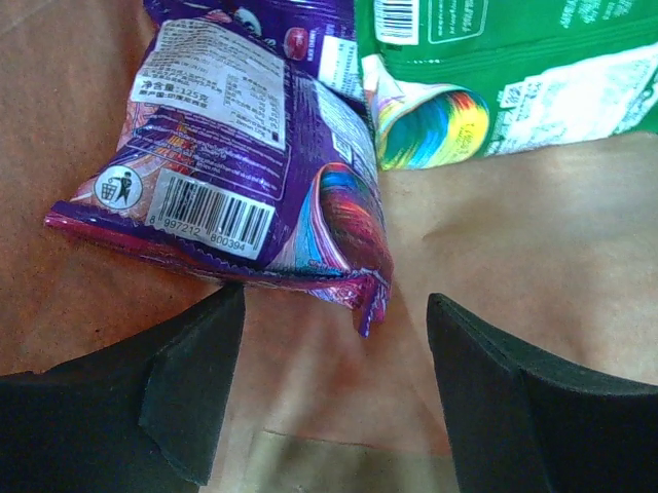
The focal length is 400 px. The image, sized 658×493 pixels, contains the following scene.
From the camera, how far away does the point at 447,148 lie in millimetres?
205

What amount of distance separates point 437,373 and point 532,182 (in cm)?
13.9

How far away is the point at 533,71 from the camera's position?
0.567ft

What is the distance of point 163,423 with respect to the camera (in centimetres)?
8.4

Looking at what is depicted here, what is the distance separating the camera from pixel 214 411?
0.388 feet

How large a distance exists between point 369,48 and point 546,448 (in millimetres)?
155

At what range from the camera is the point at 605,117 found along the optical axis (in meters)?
0.202

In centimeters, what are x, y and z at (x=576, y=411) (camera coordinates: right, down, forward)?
(3.5, 2.3, 5.7)

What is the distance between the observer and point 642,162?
22.1cm

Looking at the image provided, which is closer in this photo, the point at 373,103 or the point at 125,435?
the point at 125,435

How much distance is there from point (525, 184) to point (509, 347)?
0.154 metres

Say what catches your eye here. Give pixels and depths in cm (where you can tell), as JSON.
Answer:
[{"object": "green packet", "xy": [514, 72], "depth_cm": 17.2}, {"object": "purple packet", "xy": [238, 154]}]

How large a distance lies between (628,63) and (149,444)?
0.749 feet

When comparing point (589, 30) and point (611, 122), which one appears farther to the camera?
point (611, 122)

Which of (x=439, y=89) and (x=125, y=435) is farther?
(x=439, y=89)

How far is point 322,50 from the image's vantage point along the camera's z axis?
182 mm

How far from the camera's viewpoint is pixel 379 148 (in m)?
0.205

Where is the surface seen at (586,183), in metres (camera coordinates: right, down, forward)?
(0.137, -0.036, 0.216)
